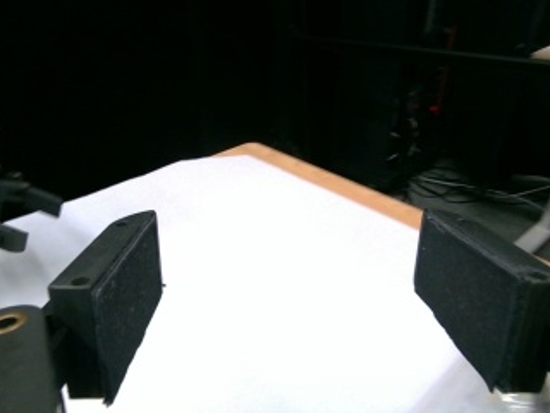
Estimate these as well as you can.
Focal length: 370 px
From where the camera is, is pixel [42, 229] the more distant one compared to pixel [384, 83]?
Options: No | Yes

No

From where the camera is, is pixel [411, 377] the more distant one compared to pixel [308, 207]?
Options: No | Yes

No

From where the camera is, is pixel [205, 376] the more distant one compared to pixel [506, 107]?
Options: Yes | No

No

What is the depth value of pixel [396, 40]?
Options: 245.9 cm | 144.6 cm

144.6 cm

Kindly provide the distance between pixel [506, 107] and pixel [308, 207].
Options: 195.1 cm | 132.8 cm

132.8 cm

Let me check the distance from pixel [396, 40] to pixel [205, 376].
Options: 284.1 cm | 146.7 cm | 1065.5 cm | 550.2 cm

146.7 cm

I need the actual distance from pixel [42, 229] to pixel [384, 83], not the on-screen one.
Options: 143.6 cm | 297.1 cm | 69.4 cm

143.6 cm

